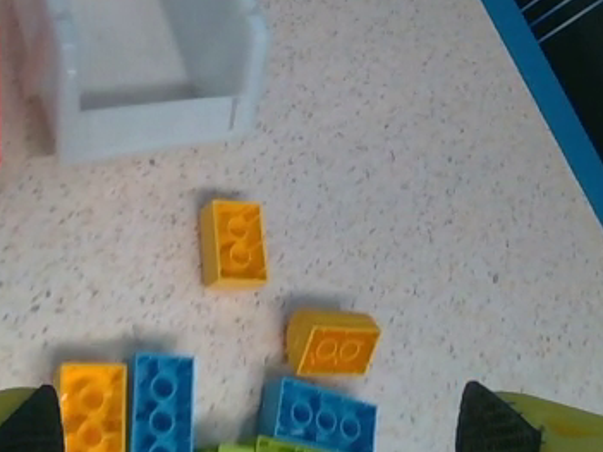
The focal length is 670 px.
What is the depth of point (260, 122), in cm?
45.1
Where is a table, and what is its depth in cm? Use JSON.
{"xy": [425, 164], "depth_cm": 51.3}
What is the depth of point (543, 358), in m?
0.493
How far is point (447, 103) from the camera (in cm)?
55.3
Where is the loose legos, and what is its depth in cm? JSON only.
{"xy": [234, 241], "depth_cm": 38.4}
